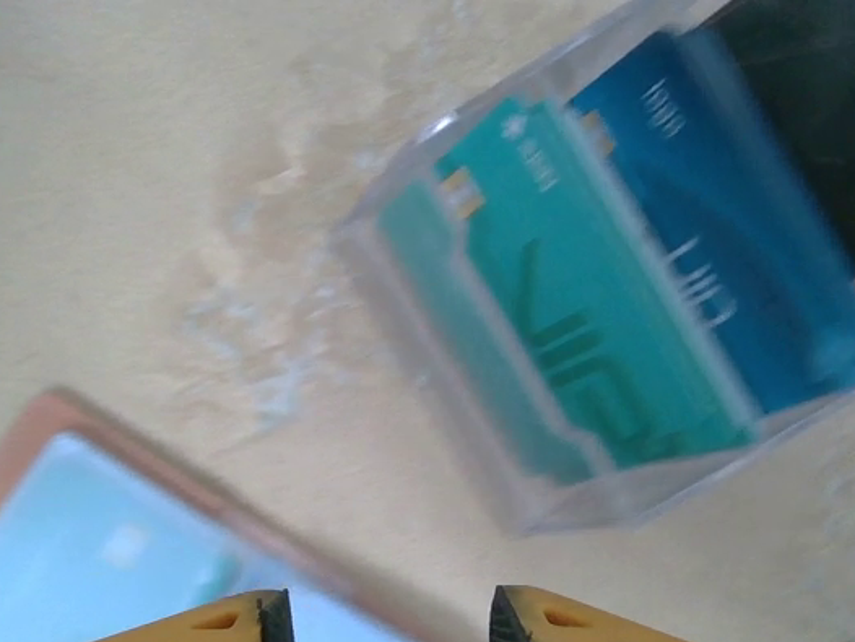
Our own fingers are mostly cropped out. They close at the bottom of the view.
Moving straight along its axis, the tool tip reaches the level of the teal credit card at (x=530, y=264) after 0.08 metres.
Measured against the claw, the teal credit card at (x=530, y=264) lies right.
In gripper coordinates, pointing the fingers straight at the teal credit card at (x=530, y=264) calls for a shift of 0.03 metres right and 0.03 metres up.
